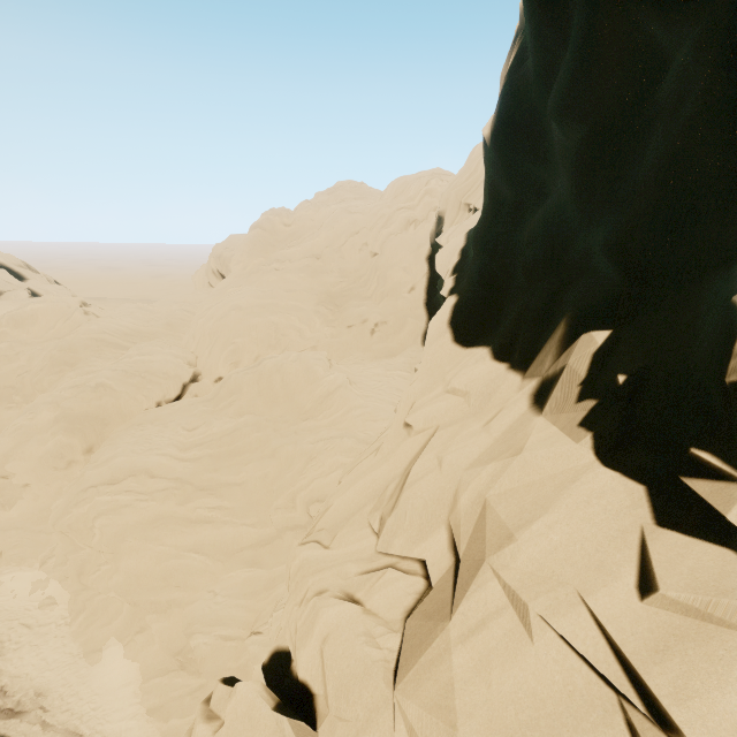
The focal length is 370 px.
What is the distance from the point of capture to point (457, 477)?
19.3ft

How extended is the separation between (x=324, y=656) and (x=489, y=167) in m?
9.79

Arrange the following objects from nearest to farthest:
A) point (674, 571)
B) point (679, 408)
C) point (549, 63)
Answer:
point (674, 571) < point (679, 408) < point (549, 63)

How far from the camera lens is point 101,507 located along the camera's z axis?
20.2 m

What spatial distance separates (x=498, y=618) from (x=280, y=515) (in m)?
18.4

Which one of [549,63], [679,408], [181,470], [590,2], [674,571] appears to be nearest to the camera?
[674,571]

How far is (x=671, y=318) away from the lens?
3.81 meters

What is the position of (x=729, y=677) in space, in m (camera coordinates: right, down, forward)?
(2.37, 2.03, 2.42)

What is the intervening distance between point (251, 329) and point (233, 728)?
2728 cm

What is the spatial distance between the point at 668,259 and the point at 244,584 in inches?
862

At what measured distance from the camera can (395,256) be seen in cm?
3206

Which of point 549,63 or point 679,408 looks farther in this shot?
point 549,63

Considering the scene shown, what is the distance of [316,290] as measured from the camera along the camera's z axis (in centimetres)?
3341

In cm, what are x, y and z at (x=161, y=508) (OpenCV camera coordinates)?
(-1147, 777, 2045)

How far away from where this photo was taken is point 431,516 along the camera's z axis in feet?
19.4

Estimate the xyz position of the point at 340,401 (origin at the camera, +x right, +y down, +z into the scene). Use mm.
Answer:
(-1741, 2025, 22734)

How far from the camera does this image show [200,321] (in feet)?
106

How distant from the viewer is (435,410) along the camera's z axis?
7.99m

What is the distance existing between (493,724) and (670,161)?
5.55 m

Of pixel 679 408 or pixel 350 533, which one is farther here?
pixel 350 533

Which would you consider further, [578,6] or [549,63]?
[549,63]

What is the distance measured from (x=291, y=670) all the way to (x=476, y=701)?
479 centimetres

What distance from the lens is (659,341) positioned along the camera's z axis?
383 centimetres
